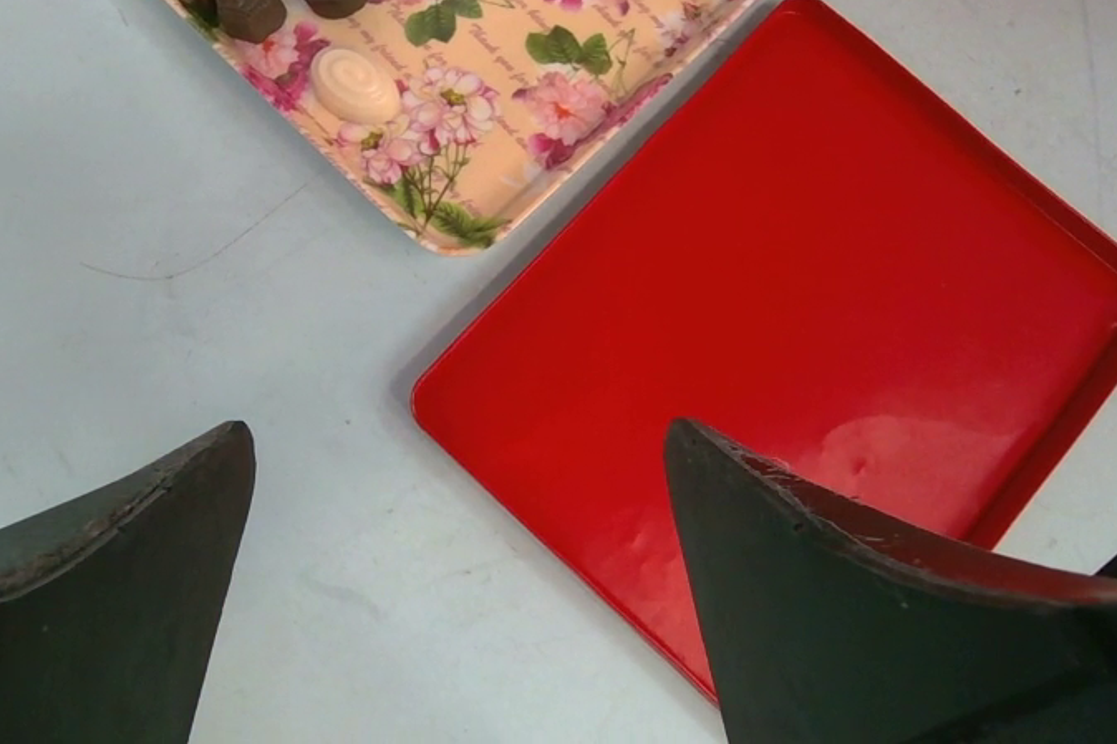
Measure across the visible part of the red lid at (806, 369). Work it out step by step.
Real size ≈ 20.3 cm
Endpoints: (609, 186), (994, 543)
Size in pixels = √((994 − 609)² + (543 − 186)²) = 525 px
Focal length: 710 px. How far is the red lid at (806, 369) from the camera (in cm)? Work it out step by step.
Distance from the camera = focal length × real size / size in pixels = 710 × 20.3 / 525 = 27.5 cm
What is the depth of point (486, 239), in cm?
27.6
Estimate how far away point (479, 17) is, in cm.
30.2
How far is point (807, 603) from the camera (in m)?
0.087
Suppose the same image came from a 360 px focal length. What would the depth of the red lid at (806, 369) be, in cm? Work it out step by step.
Distance from the camera = focal length × real size / size in pixels = 360 × 20.3 / 525 = 13.9 cm
